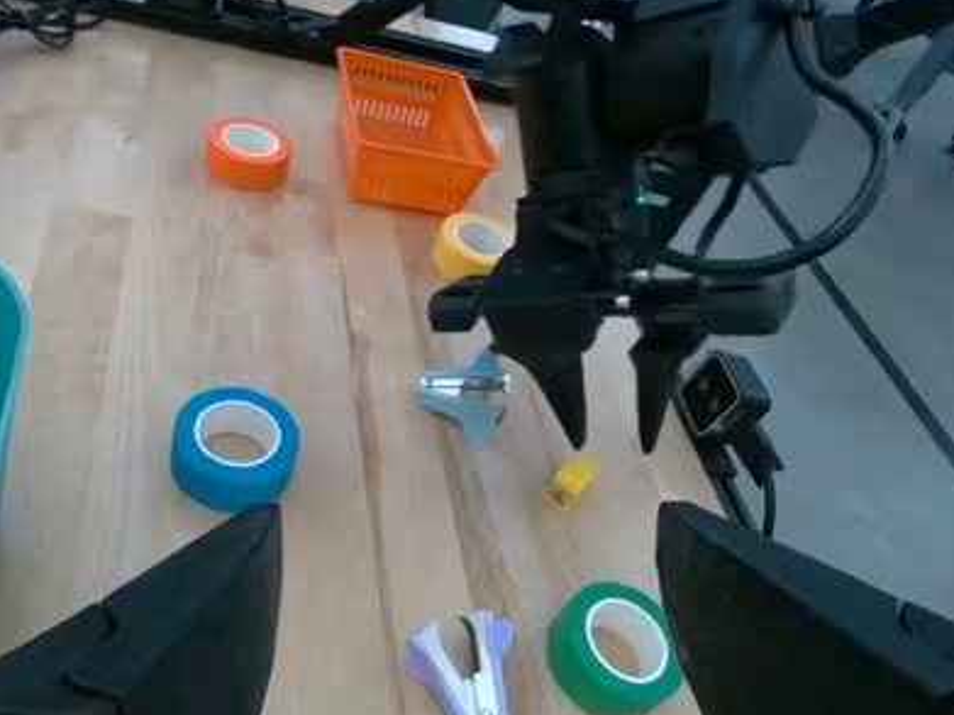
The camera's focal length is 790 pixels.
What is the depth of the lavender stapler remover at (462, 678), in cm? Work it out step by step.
True size: about 4.0 cm
Edges: (413, 678), (503, 678)
Size in pixels = 503 - 413 = 90 px
Distance from the camera = focal length * true size / size in pixels = 790 * 4.0 / 90 = 35.1 cm
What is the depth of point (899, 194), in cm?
315.7
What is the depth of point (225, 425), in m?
0.40
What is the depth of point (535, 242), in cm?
37.1
